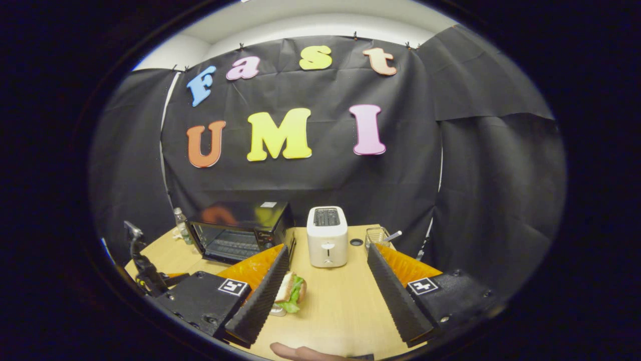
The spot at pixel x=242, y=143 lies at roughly 77.8 centimetres from the camera.
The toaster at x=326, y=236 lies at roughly 43.9 centimetres from the camera.
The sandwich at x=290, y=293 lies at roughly 23.9 centimetres from the camera.
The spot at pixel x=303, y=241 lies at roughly 64.9 centimetres from the camera.
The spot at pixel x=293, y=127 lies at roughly 76.5 centimetres from the camera.
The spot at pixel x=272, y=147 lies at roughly 78.6 centimetres from the camera.
